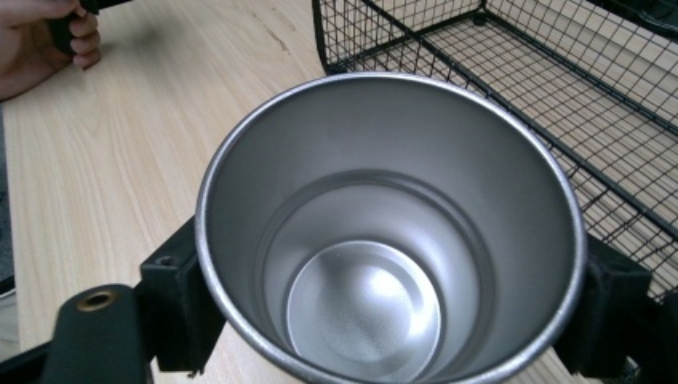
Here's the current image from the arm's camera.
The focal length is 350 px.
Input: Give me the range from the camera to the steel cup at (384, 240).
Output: Maybe 4.5 in.
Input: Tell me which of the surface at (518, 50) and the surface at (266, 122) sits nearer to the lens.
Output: The nearer one is the surface at (266, 122).
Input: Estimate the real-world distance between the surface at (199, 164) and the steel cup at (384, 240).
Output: My estimate is 8.3 in.
